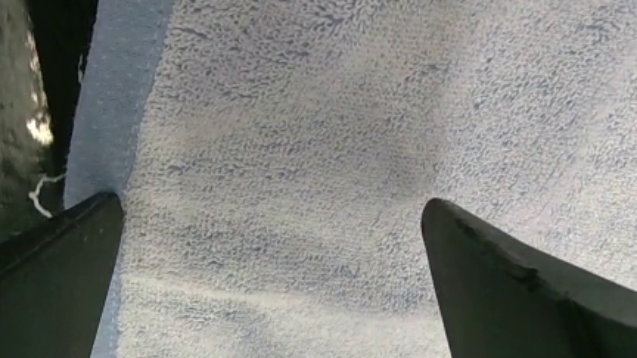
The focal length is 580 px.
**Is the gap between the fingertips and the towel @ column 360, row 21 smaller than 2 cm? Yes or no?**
No

